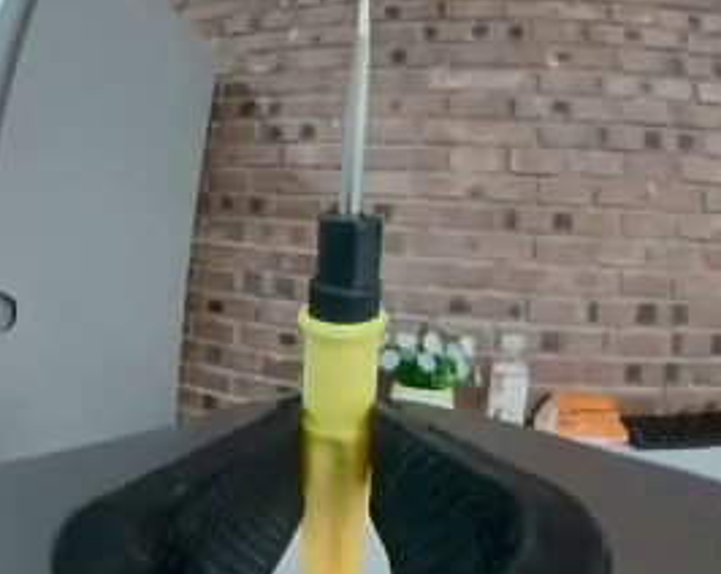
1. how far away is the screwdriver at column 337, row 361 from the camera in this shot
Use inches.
approximately 4.3 in
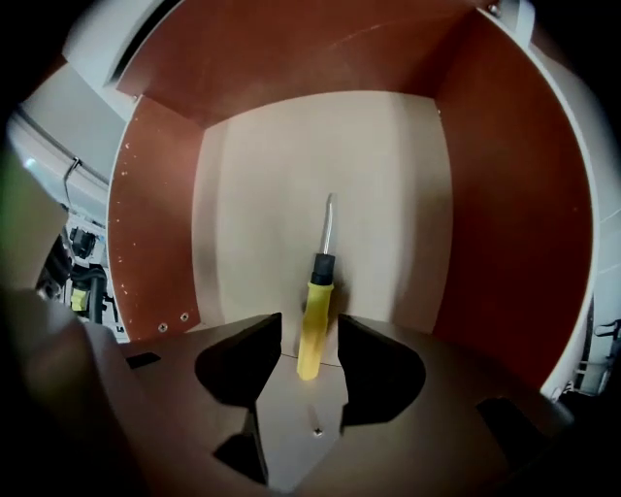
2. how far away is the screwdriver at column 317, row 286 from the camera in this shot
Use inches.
approximately 4.2 in
